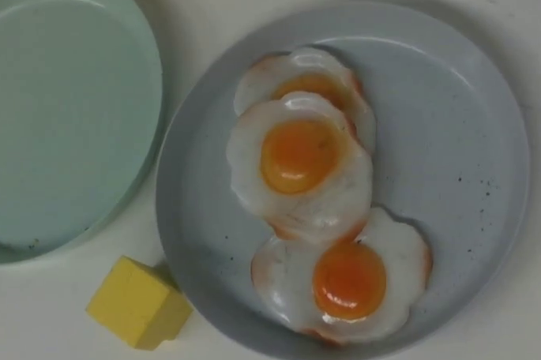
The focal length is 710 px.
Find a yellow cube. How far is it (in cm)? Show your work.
Pixel: (137, 305)
Endpoints: (104, 280), (176, 333)
Size in the image = √((176 − 104)² + (333 − 280)²) = 89 px
Physical size ≈ 4.6 cm
Depth = focal length × physical size ÷ size in the image = 710 × 4.6 ÷ 89 = 36.7 cm
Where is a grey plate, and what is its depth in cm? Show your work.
Pixel: (452, 140)
Endpoints: (158, 225), (527, 142)
Size in the image = √((527 − 158)² + (225 − 142)²) = 378 px
Physical size ≈ 18.6 cm
Depth = focal length × physical size ÷ size in the image = 710 × 18.6 ÷ 378 = 34.9 cm
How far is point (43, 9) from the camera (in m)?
0.45
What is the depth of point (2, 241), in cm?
42.6
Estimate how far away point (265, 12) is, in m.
0.41
